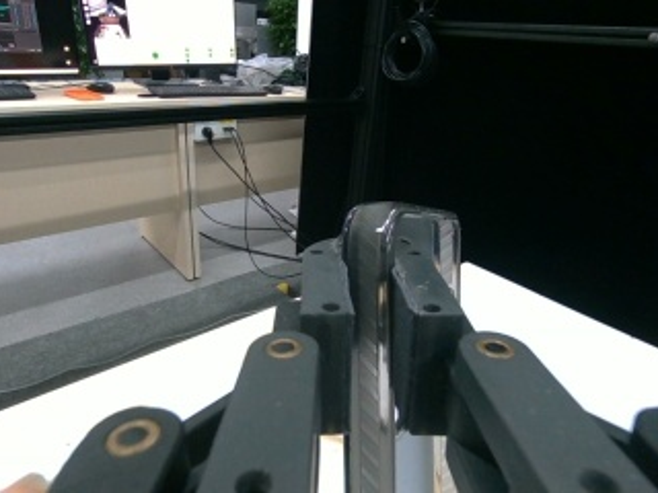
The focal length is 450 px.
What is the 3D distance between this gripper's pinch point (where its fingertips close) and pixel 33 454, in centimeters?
41.8

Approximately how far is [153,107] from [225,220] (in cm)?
133.3

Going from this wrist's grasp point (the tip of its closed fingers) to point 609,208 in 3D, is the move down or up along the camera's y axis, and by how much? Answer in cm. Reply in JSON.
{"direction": "up", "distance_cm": 10.1}

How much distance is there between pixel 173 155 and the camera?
1.61 meters

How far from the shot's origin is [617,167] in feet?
3.47

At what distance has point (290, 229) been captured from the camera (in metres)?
2.08

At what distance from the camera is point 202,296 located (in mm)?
1780

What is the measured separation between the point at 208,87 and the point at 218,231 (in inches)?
30.96

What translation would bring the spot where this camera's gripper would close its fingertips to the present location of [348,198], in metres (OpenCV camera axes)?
(0.062, -0.184, 1.522)

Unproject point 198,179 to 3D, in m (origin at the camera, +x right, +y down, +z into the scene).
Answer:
(-0.499, -0.256, 1.700)

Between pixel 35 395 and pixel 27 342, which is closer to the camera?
pixel 35 395

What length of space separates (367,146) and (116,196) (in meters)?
0.89

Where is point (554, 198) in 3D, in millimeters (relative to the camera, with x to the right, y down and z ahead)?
(593, -128, 1177)

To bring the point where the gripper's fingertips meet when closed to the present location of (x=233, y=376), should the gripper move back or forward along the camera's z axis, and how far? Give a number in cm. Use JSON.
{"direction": "forward", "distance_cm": 35.2}

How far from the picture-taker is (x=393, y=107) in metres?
1.47

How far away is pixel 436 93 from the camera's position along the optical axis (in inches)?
52.99

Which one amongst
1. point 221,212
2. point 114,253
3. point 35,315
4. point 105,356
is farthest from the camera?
point 221,212

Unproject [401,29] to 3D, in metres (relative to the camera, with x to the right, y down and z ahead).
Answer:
(0.215, -0.640, 1.313)

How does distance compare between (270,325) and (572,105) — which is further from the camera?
(572,105)

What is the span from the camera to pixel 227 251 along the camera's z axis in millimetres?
2116

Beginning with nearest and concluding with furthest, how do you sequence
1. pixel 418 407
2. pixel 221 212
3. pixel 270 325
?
pixel 418 407 < pixel 270 325 < pixel 221 212

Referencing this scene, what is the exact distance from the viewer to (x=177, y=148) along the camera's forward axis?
1608mm

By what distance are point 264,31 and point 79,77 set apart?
2397 mm

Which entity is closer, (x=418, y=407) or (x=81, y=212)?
(x=418, y=407)

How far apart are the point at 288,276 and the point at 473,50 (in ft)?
3.75

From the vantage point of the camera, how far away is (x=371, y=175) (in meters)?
1.56

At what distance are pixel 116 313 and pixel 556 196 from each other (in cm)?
151.7
